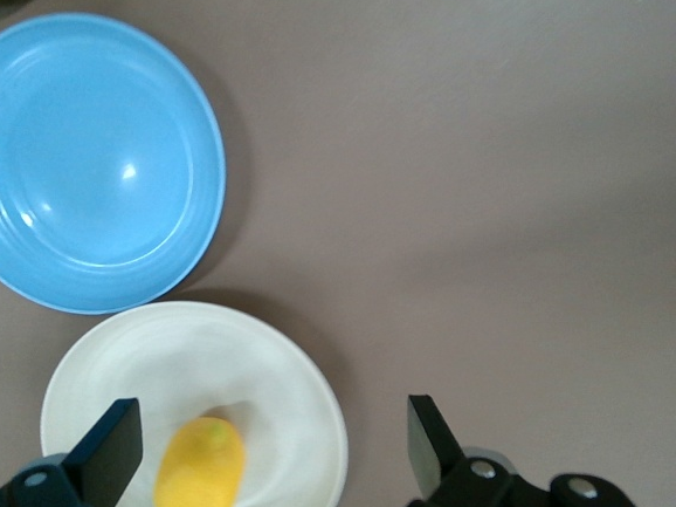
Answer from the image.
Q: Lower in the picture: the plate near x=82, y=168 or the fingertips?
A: the fingertips
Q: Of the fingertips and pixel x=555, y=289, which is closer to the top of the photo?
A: pixel x=555, y=289
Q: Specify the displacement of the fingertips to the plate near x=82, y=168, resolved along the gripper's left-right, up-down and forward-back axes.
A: 143 millimeters left / 92 millimeters up / 165 millimeters forward
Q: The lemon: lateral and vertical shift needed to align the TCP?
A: 56 millimeters left / 108 millimeters down
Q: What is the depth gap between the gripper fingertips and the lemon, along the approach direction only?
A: 115 millimeters
